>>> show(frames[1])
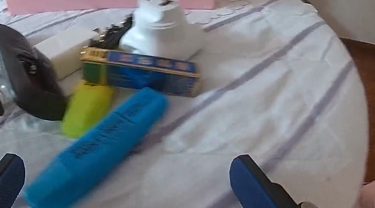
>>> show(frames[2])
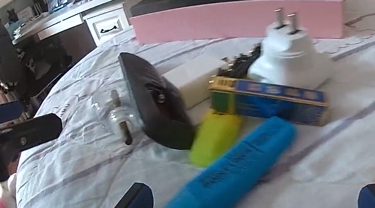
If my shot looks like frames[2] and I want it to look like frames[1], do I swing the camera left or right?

right

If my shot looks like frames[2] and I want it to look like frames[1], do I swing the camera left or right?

right

